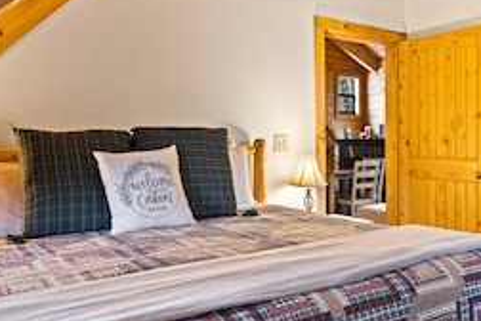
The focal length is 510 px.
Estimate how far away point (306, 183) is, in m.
3.58
